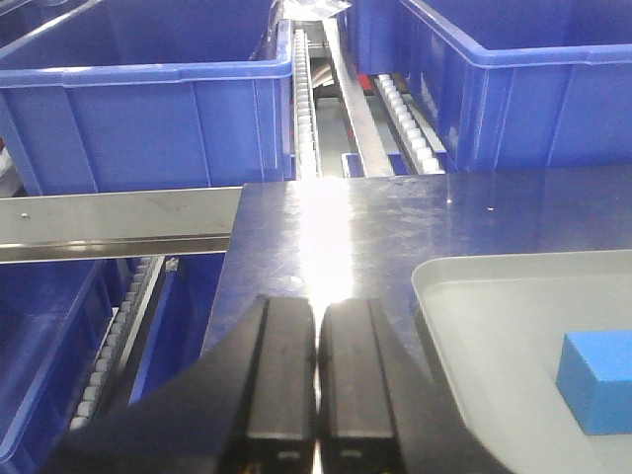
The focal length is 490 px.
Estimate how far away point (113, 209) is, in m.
0.607
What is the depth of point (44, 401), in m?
0.846
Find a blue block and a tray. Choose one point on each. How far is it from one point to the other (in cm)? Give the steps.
Blue block: pixel (598, 381), depth ≈ 21.0 cm
Tray: pixel (495, 316), depth ≈ 33.8 cm
Gap across the image ≈ 0.6 cm
Depth gap = 33.8 - 21.0 = 12.8 cm
Total distance = sqrt(gap across the image^2 + depth gap^2) = sqrt(0.6^2 + 12.8^2) = 12.8 cm
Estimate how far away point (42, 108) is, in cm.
53.1
